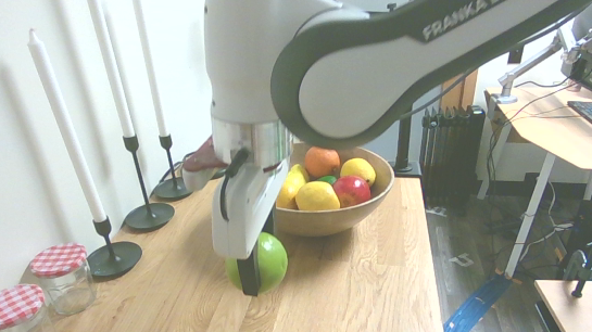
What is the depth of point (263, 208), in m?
0.47
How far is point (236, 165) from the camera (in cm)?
40.9
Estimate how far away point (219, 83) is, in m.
0.41
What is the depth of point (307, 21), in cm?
39.0
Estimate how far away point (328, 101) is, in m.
0.31
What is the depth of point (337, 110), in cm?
31.0
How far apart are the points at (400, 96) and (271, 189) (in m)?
0.22
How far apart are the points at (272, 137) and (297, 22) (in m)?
0.11
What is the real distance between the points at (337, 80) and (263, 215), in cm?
20.7
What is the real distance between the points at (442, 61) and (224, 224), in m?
0.23
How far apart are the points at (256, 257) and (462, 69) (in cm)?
29.0
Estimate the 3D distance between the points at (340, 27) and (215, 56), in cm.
13.9
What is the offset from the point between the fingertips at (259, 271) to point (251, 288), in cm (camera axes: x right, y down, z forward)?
-0.8, 1.4, -3.4
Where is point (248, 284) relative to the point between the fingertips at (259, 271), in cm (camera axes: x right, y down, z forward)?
-1.2, 1.0, -3.6
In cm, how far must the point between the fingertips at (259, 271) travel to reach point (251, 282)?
4.2
